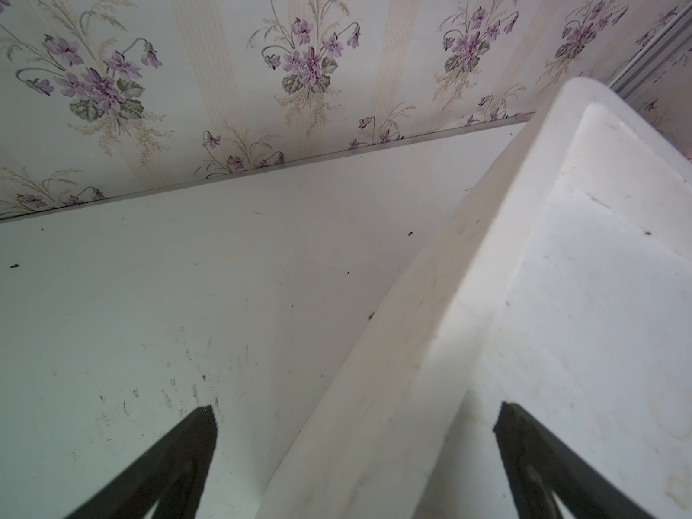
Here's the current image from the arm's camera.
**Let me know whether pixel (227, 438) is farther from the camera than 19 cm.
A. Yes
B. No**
A. Yes

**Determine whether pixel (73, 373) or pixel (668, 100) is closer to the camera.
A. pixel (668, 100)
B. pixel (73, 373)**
B. pixel (73, 373)

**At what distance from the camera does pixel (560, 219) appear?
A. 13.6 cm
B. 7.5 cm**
A. 13.6 cm

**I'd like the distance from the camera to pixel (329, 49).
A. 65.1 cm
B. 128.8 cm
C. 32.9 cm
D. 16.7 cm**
C. 32.9 cm

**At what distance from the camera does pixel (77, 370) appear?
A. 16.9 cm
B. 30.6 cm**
B. 30.6 cm

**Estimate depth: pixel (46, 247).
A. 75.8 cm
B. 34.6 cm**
B. 34.6 cm

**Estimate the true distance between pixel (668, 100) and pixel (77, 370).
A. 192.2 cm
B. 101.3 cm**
B. 101.3 cm

